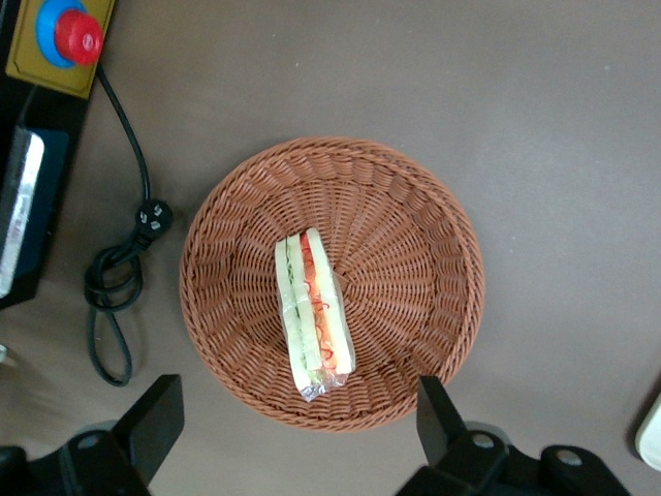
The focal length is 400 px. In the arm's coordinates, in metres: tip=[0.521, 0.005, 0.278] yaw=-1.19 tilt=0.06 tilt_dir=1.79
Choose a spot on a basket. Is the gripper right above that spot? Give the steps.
Basket: pixel (398, 235)
Where the gripper would land: (332, 274)
Gap right in the image ≈ 0.064 m
Gap up in the image ≈ 0.031 m
Image right, in the arm's axes = (cos(yaw), sin(yaw)) = (cos(-1.19), sin(-1.19)) = (0.372, -0.928)
Image up, in the arm's axes = (-sin(yaw), cos(yaw)) = (0.928, 0.372)
Move = gap right × image right + gap up × image up = 0.064 × (0.372, -0.928) + 0.031 × (0.928, 0.372) = (0.053, -0.048) m
Goal = tip + move = (0.521, 0.005) + (0.053, -0.048) = (0.574, -0.043) m
Distance to move = √(0.053² + (-0.048)²) = 0.072 m
Lined up (within 0.02 m)? 0.072 ≥ 0.02, so no
